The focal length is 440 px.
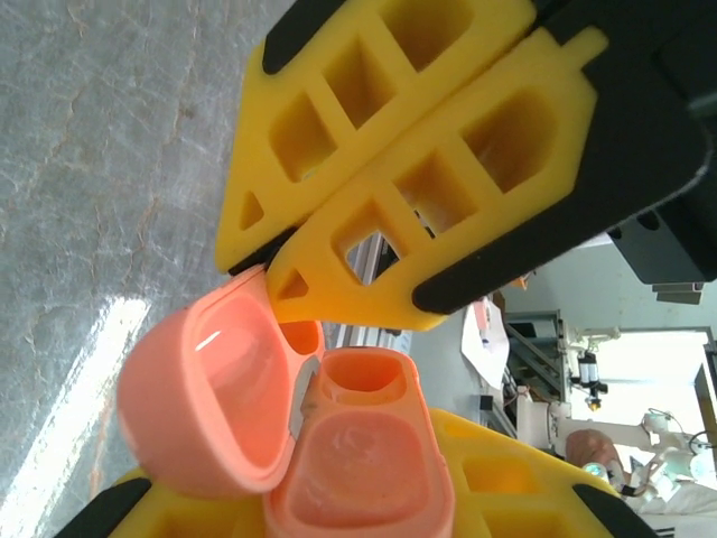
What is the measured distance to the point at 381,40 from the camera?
6.0cm

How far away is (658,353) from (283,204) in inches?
160.05

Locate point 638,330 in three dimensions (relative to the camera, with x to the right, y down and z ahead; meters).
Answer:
(2.139, 0.450, 3.279)

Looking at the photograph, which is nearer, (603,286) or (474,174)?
(474,174)

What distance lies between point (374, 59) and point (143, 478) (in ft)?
0.23

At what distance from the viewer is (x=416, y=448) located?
0.207ft

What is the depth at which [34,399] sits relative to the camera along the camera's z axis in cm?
19.0

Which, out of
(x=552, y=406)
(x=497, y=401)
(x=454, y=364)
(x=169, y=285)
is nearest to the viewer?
(x=169, y=285)

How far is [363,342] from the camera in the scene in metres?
0.45

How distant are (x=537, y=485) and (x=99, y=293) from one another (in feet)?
0.72

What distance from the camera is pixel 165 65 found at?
26.7 centimetres

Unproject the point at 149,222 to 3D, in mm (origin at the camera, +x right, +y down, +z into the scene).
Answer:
(-115, -27, 249)

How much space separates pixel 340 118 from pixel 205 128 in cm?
25.7

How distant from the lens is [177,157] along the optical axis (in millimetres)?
270

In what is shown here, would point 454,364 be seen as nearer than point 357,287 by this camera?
No

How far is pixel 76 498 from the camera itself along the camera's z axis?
201 mm

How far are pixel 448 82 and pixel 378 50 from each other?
0.037ft

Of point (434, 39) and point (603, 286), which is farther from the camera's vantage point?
point (603, 286)

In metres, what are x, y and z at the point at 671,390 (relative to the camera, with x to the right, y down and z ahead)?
(2.463, 0.932, 3.374)

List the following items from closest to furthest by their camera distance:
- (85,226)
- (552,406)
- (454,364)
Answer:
(85,226)
(454,364)
(552,406)

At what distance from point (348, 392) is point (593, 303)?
145.36 inches

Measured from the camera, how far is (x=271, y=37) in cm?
6.6

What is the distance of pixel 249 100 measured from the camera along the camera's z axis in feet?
0.23
